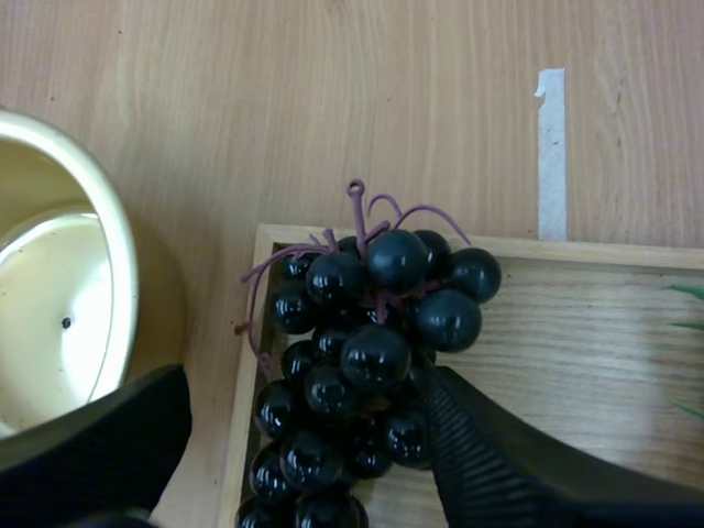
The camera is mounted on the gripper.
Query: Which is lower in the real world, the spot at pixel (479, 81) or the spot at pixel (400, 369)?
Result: the spot at pixel (479, 81)
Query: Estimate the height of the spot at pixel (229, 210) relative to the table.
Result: 0.0 centimeters
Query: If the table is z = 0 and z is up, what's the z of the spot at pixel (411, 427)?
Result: 5.8 centimeters
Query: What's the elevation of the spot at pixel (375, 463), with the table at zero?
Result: 4.1 centimeters
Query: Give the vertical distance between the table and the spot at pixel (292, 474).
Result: 5.8 centimeters
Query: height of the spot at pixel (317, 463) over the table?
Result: 5.9 centimeters
